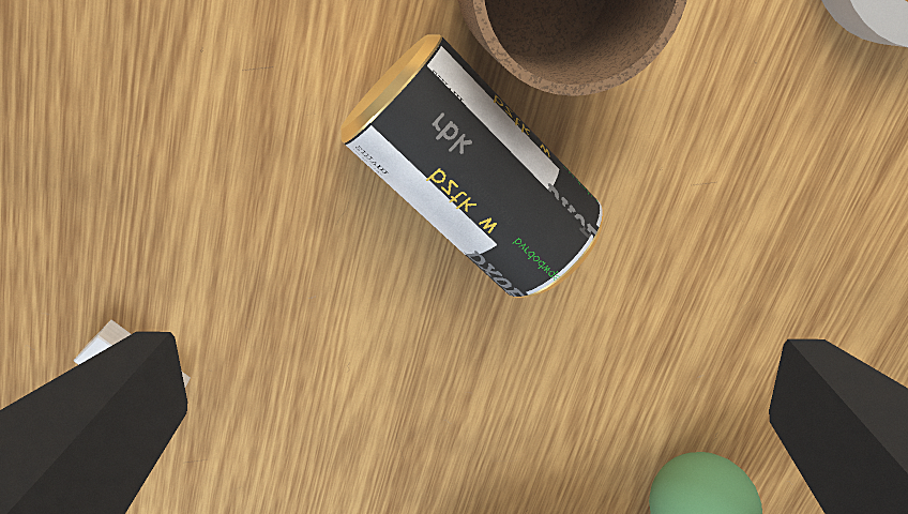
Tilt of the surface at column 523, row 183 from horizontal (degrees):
26 degrees
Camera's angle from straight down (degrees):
23 degrees
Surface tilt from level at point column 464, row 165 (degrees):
4 degrees
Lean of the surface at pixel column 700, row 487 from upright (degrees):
24 degrees
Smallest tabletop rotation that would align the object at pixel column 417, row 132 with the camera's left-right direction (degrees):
45 degrees
